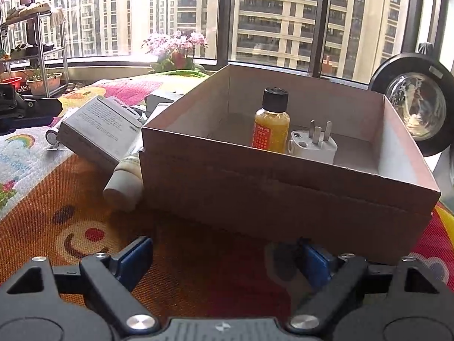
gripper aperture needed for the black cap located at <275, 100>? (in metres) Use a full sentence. A gripper closing on the black cap located at <275, 100> needs an opening of about 0.020m.
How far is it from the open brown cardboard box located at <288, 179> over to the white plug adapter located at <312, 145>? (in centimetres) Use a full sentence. The open brown cardboard box located at <288, 179> and the white plug adapter located at <312, 145> are 11.4cm apart.
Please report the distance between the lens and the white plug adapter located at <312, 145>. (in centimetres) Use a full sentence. In camera coordinates, the white plug adapter located at <312, 145> has a depth of 26.2cm.
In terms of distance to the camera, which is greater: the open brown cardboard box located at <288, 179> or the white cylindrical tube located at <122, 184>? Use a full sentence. From the camera's viewpoint, the farther of the open brown cardboard box located at <288, 179> and the white cylindrical tube located at <122, 184> is the white cylindrical tube.
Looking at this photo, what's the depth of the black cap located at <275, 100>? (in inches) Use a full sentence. Measured from the camera, the black cap located at <275, 100> is 8.6in away.
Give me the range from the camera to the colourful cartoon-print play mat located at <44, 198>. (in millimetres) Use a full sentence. The distance from the camera to the colourful cartoon-print play mat located at <44, 198> is 216mm.
